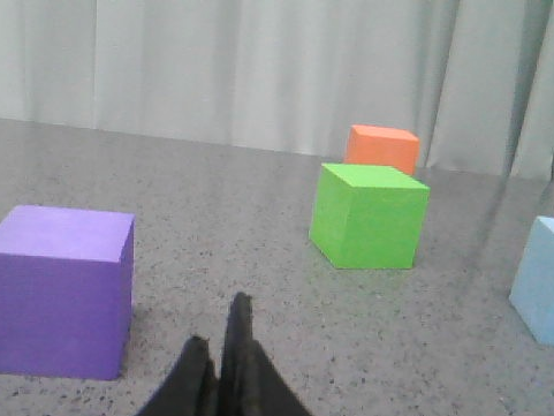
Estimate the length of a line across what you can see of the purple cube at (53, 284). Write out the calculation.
True size ≈ 8.3 cm
Opposite edges: (49, 375), (57, 208)
Size in the image = √((57 - 49)² + (375 - 208)²) = 167 px
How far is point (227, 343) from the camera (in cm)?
12.9
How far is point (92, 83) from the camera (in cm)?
73.6
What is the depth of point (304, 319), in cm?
33.2
